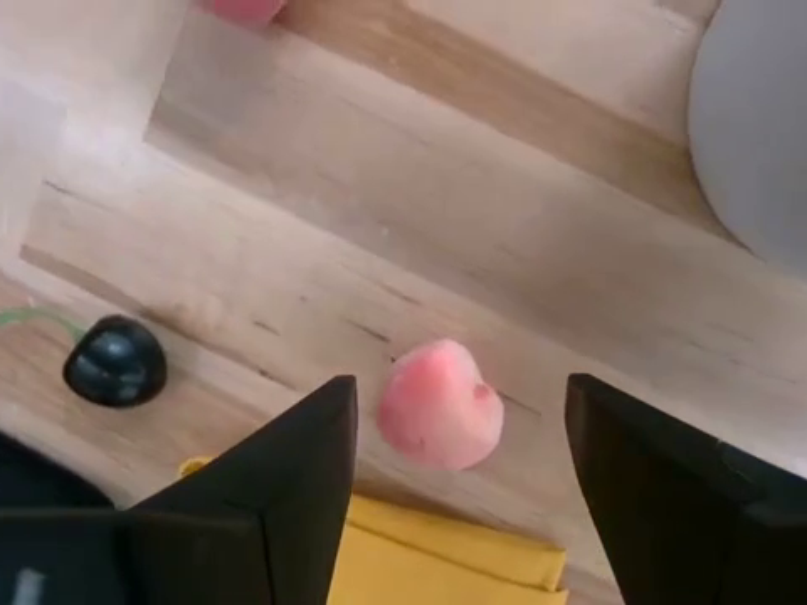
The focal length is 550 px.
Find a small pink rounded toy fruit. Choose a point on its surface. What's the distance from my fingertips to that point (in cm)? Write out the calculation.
Where the fingertips would meet: at (469, 397), depth: about 10.9 cm
Small pink rounded toy fruit: at (441, 404), depth: about 13.5 cm
Ahead = object depth - fingertip depth = 13.5 - 10.9 = 2.6 cm
Right of the fingertips: about -0.4 cm
Down from the fingertips: about 0.6 cm
Distance = sqrt(ahead^2 + right^2 + down^2) = sqrt(2.6^2 + (-0.4)^2 + 0.6^2) = 2.7 cm
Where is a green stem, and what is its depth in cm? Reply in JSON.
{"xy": [31, 313], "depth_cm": 16.0}
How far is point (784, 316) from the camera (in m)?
0.148
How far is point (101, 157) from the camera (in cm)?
15.1
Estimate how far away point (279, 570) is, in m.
0.064
